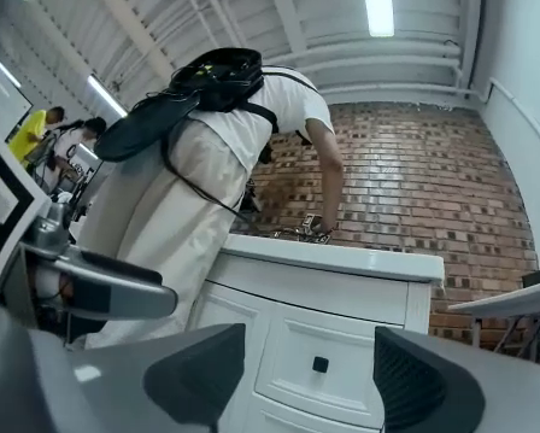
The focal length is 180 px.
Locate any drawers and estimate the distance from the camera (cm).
(x=315, y=366), 28.7cm

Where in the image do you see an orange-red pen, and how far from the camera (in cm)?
not in frame

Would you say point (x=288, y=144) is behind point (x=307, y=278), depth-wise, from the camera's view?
yes

